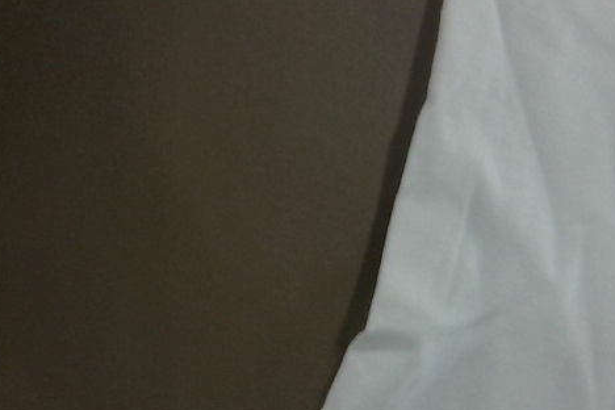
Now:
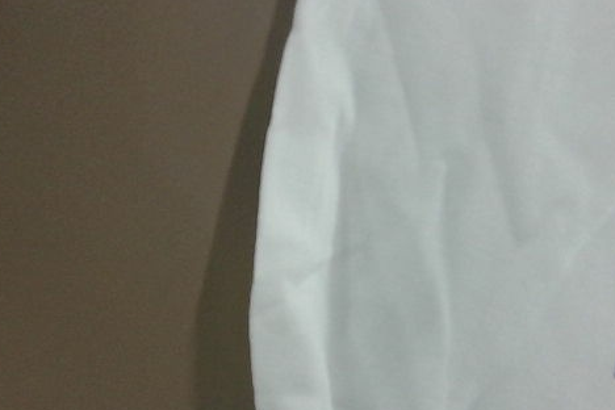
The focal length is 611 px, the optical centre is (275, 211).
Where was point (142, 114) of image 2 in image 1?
[256, 187]
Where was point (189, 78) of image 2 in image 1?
[304, 150]
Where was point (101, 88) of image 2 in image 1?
[215, 161]
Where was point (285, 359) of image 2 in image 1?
out of view
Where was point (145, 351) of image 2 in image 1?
out of view
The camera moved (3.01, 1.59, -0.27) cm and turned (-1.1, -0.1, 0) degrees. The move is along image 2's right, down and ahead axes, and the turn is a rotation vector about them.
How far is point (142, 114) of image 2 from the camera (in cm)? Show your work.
Same point in image 1: (256, 187)
Lens distortion: small
With the camera's turn undone = (256, 187) rotated by (1.1, 0.1, 0) degrees = (257, 175)
Disparity in x = 257 - 142 = 115 px
Pixels from centre = 257 - 275 = -18 px
Depth = (focal length * move right - pixels from centre * move ahead) / disparity = (611 * 3.01 - (-18) * (-0.27)) / 115 = (1839.11 - 4.86) / 115 = 1834.25 / 115 = 15.9 cm
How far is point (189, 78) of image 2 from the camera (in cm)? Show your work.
Same point in image 1: (304, 150)
Lens distortion: small
With the camera's turn undone = (304, 150) rotated by (1.1, 0.1, 0) degrees = (305, 138)
Disparity in x = 305 - 189 = 116 px
Pixels from centre = 305 - 275 = 30 px
Depth = (focal length * move right - pixels from centre * move ahead) / disparity = (611 * 3.01 - 30 * (-0.27)) / 116 = (1839.11 - (-8.1)) / 116 = 1847.21 / 116 = 15.9 cm
